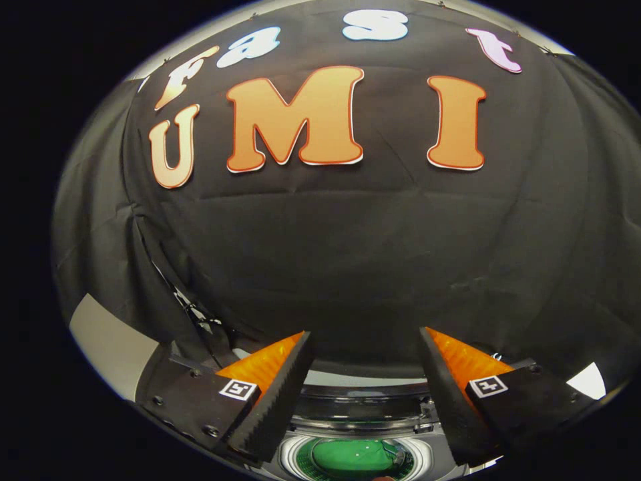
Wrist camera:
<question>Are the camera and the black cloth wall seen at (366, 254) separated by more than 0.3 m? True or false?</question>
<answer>true</answer>
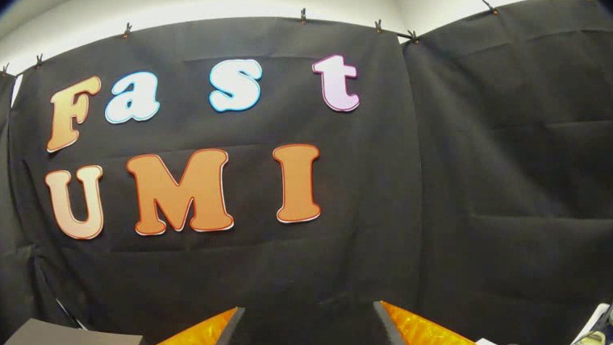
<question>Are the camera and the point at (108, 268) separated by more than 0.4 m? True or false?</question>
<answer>true</answer>
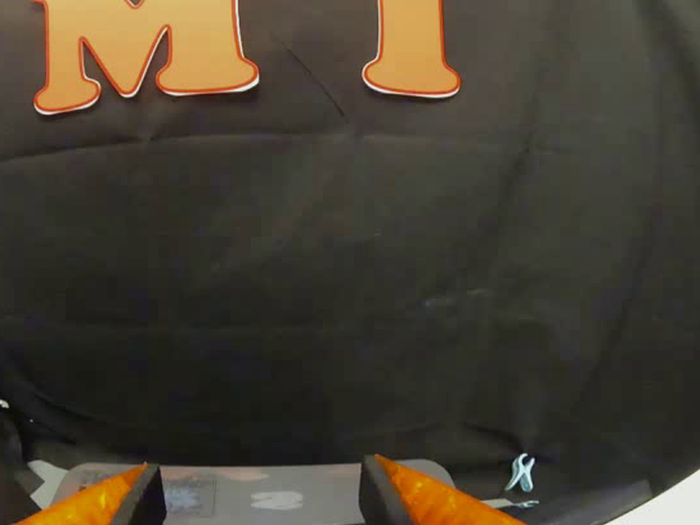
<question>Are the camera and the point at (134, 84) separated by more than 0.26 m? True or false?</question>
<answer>true</answer>
